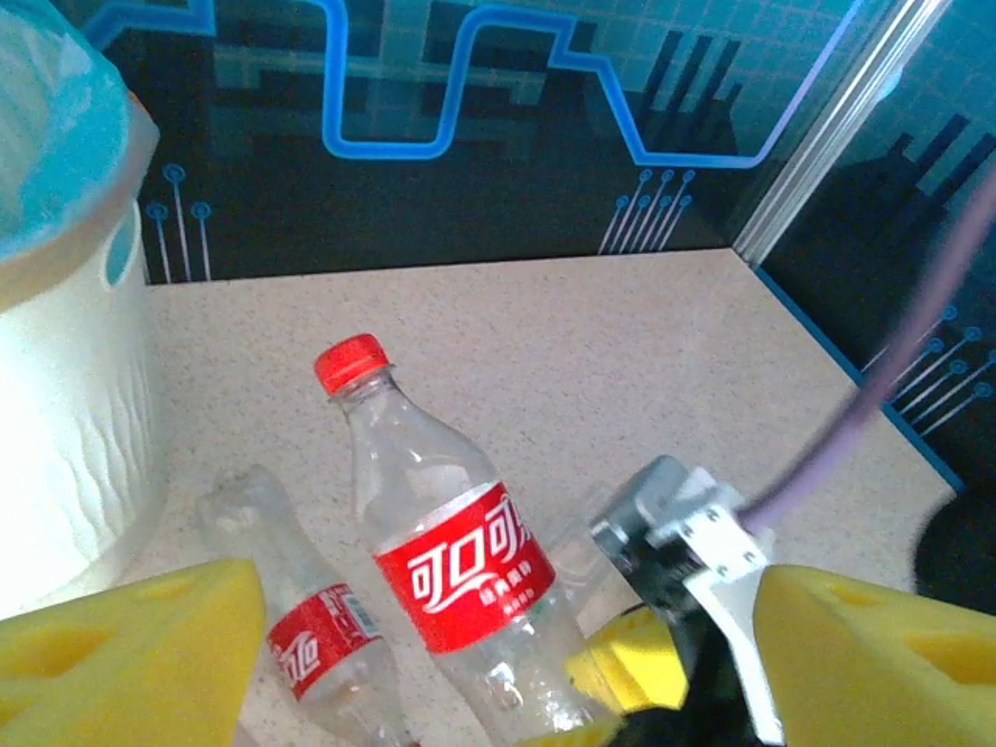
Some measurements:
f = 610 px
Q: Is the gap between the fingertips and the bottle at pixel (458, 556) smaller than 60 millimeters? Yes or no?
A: no
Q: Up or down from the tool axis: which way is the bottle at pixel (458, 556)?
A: down
